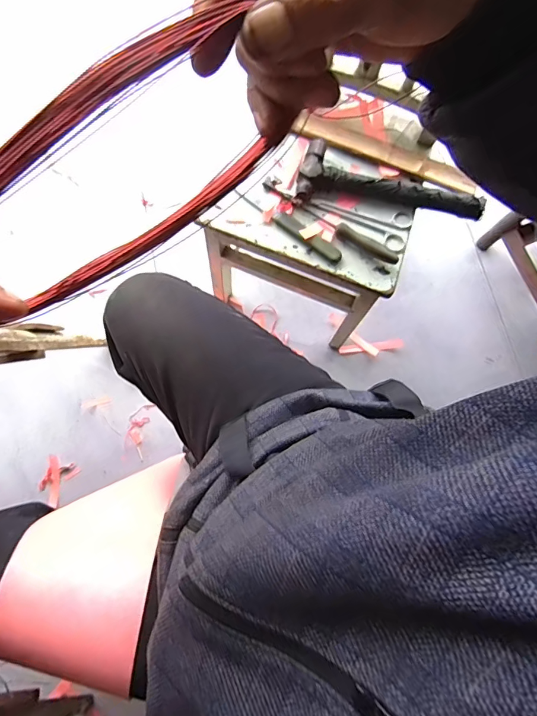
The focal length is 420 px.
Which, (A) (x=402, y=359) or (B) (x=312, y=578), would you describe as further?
(A) (x=402, y=359)

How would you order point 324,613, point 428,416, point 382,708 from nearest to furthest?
point 382,708 < point 324,613 < point 428,416

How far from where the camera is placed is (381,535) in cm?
19.4

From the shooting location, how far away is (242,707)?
22.8cm

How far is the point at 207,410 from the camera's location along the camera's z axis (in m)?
0.550

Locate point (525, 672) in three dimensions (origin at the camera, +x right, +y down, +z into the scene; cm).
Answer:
(9.7, 11.9, 17.0)

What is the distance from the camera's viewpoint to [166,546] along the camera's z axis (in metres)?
0.427

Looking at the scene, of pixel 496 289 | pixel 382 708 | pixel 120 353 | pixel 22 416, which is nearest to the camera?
pixel 382 708

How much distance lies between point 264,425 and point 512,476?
306mm

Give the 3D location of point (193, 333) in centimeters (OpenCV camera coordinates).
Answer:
(-10.2, -3.3, 55.6)

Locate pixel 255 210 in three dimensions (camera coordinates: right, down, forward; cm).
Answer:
(-2.4, -23.7, 67.7)

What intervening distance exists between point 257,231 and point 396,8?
1.667 feet

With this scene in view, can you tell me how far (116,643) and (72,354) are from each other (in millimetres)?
696

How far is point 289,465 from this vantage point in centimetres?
33.9

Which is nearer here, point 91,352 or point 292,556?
point 292,556

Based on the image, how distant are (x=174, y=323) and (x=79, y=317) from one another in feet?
1.842

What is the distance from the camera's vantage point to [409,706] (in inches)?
7.36

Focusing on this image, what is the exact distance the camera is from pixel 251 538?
243 mm

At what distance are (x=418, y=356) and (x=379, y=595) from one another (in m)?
0.929

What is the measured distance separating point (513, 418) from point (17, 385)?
1018mm

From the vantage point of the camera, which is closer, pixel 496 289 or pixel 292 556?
pixel 292 556

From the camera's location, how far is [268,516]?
0.831 ft

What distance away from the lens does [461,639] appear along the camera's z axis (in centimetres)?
19.2
